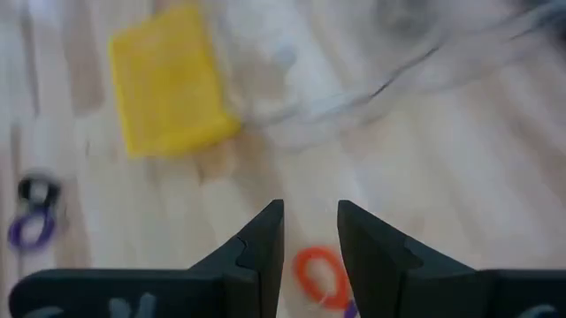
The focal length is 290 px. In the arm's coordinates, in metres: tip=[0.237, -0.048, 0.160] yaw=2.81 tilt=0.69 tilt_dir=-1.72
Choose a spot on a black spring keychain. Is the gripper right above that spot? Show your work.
Black spring keychain: pixel (38, 185)
Where the gripper would land: (322, 236)
Error right in the picture: about -0.329 m
Error up in the picture: about 0.057 m
Picture right, in the arm's axes = (cos(yaw), sin(yaw)) = (cos(2.81), sin(2.81)) = (-0.946, 0.326)
Picture up, in the arm's axes = (-sin(yaw), cos(yaw)) = (-0.326, -0.946)
Move = error right * picture right + error up * picture up = -0.329 * (-0.946, 0.326) + 0.057 * (-0.326, -0.946) = (0.293, -0.161) m
New position = tip + move = (0.237, -0.048) + (0.293, -0.161) = (0.530, -0.209) m
Distance to move = sqrt(0.293^2 + (-0.161)^2) = 0.334 m
Lined up (within 0.02 m)? 0.334 >= 0.02, so no
